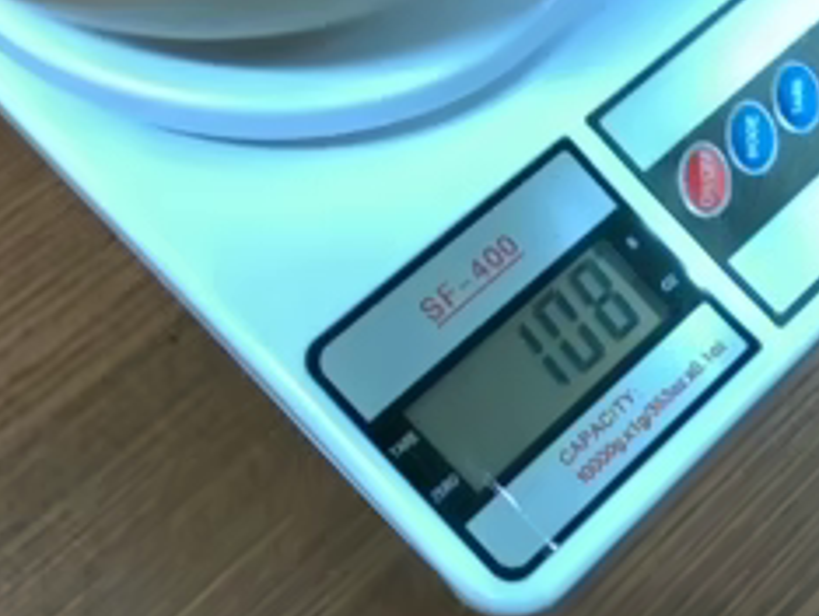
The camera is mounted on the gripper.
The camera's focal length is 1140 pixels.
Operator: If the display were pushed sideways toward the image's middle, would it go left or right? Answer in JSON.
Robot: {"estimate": "left"}
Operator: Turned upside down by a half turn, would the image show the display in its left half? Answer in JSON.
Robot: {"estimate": "yes"}
